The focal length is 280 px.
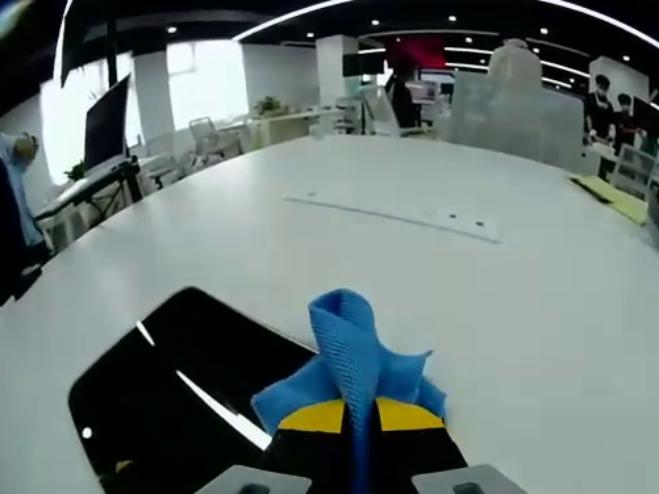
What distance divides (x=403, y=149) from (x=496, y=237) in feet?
1.596

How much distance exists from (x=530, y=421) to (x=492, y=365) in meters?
0.044

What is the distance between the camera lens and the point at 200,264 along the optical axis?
0.268 metres

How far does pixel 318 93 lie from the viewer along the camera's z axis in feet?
19.692

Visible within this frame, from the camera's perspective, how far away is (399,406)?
9.0cm

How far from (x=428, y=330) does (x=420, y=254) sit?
0.094 metres

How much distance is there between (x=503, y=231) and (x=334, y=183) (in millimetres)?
270

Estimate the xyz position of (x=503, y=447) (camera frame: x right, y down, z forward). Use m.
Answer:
(0.084, 0.096, 0.089)

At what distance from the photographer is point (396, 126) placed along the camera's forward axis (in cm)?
173.5

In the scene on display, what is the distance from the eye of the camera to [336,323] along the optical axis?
0.417 feet

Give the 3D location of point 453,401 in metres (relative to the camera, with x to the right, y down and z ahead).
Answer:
(0.065, 0.080, 0.119)

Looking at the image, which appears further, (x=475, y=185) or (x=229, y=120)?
(x=229, y=120)

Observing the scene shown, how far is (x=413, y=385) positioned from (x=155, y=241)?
0.374m

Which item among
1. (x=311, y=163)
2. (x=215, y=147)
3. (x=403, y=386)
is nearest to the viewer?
(x=403, y=386)

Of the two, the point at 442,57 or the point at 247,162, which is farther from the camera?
the point at 442,57

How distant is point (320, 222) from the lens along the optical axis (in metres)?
0.320

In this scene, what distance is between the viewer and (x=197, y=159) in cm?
396.3

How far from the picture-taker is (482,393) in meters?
0.120

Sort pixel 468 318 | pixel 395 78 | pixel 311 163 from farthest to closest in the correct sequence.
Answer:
pixel 395 78
pixel 311 163
pixel 468 318

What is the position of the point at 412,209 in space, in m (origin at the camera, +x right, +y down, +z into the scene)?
(0.102, -0.048, 0.333)

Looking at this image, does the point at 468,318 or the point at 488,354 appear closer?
the point at 488,354

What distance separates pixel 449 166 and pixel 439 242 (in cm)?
33.6

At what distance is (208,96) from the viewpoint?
418.2 cm
